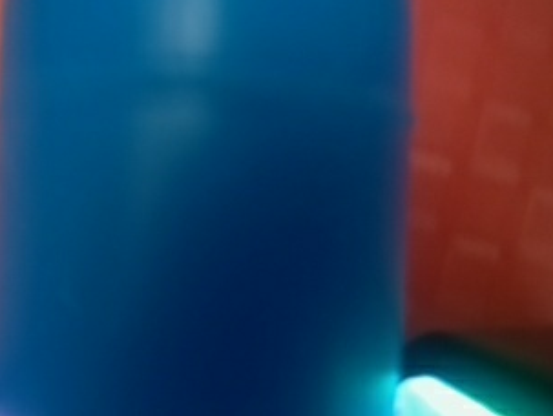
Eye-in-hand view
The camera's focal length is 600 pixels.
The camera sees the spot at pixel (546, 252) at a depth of 3.2 inches.
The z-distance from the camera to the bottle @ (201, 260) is 2.2 inches.
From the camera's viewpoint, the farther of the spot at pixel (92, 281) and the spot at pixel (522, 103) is the spot at pixel (522, 103).
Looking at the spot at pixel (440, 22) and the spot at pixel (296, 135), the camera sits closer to the spot at pixel (296, 135).
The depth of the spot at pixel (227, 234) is 2.2 inches.
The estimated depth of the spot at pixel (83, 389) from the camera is 2.1 inches.
